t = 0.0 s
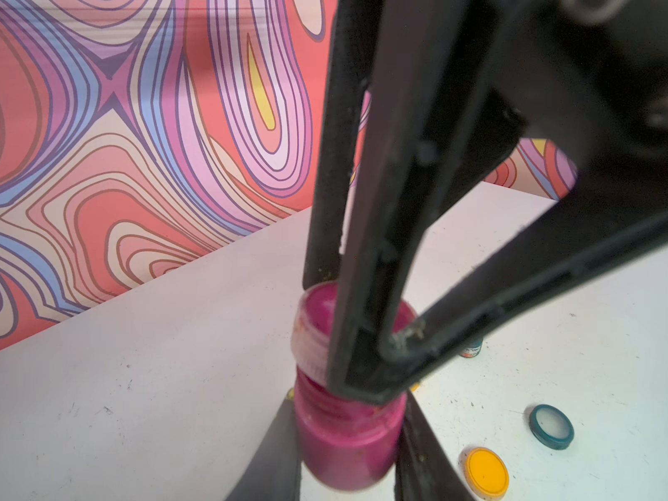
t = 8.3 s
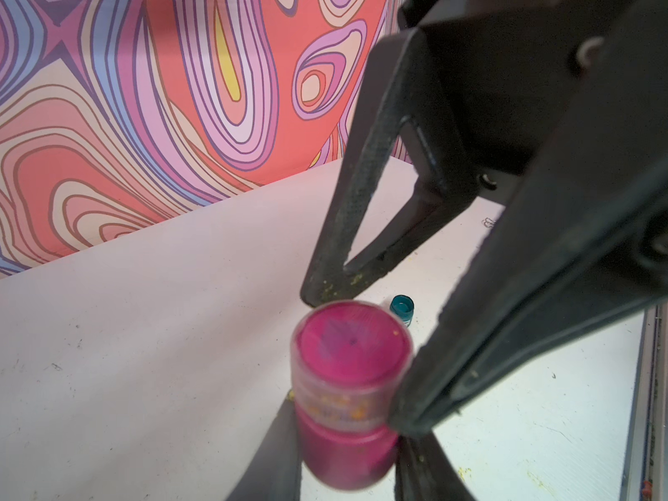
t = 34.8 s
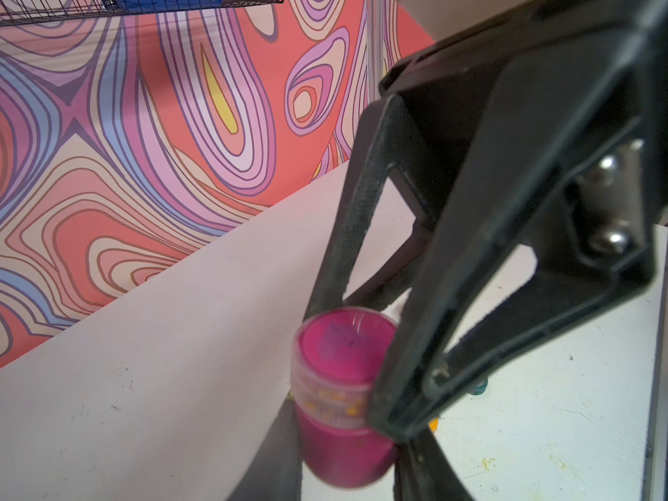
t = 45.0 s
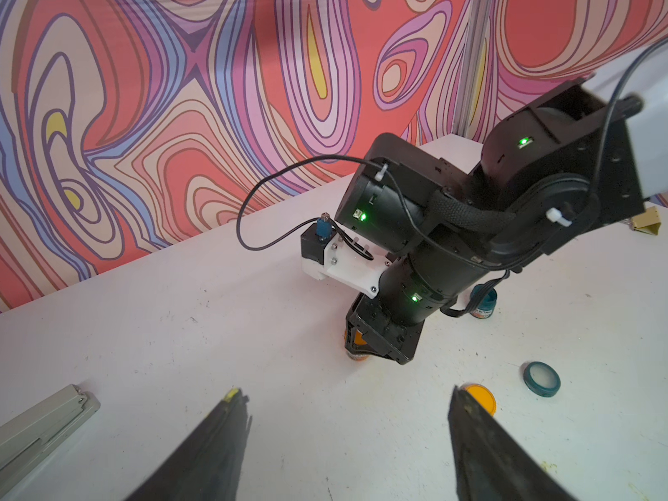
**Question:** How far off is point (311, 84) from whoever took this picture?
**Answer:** about 58 cm

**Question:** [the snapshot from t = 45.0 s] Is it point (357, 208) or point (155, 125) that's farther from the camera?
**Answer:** point (155, 125)

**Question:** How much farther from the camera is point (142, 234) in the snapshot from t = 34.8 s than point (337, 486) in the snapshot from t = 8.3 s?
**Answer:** 46 cm

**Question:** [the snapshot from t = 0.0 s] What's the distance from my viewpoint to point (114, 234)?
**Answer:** about 46 cm

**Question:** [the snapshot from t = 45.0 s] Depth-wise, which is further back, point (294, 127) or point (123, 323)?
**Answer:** point (294, 127)

